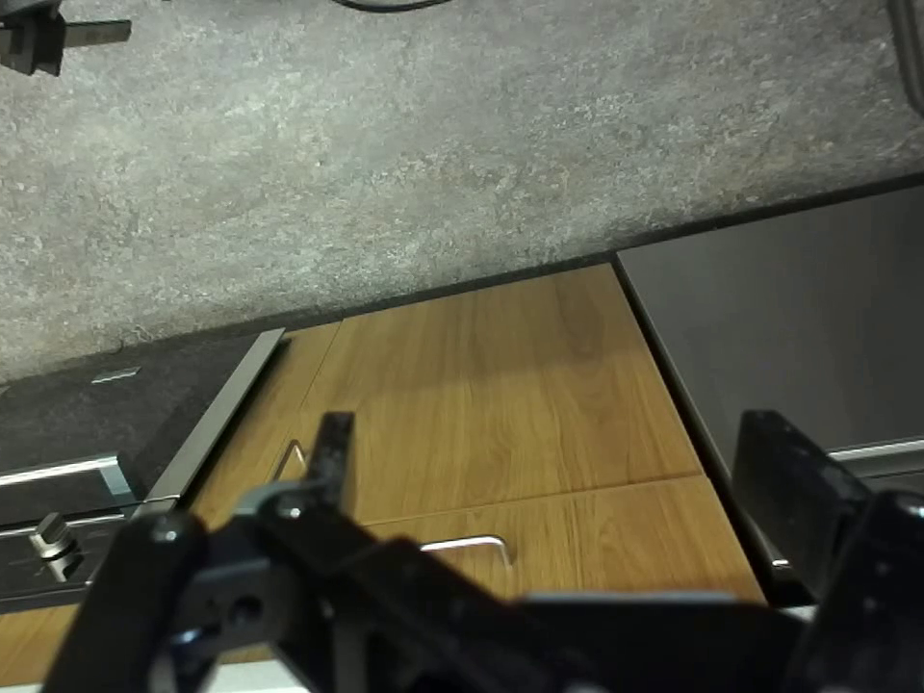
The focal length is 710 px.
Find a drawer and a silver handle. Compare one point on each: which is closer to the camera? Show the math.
Drawer: pixel (498, 383), depth ~ 85.5 cm
Silver handle: pixel (484, 540), depth ~ 59.7 cm
Depths: 59.7 < 85.5
Answer: silver handle
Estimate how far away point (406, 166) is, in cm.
122.8
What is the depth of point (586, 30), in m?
1.109
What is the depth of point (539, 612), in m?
0.096
